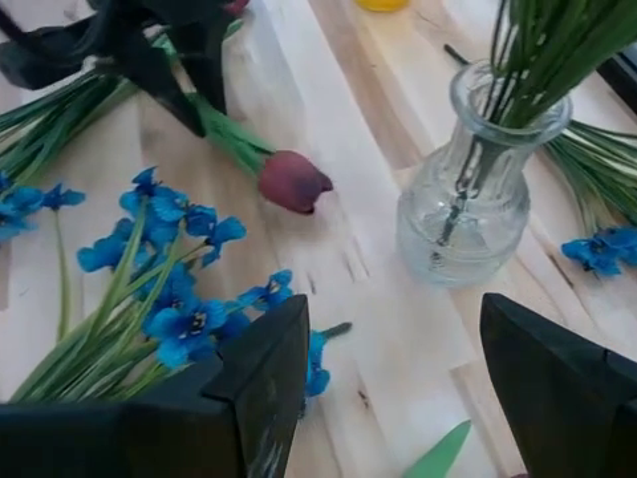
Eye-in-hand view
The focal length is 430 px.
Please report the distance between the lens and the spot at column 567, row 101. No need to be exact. That's 17 cm.
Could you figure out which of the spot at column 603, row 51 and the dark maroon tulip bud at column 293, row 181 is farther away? The dark maroon tulip bud at column 293, row 181 is the more distant one.
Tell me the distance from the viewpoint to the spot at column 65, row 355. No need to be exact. Estimated at 21 cm.
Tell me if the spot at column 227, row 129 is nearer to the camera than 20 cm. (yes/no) no
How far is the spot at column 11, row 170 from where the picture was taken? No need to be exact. 31 cm.
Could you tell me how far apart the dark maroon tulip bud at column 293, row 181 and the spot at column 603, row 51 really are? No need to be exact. Estimated: 18 cm.
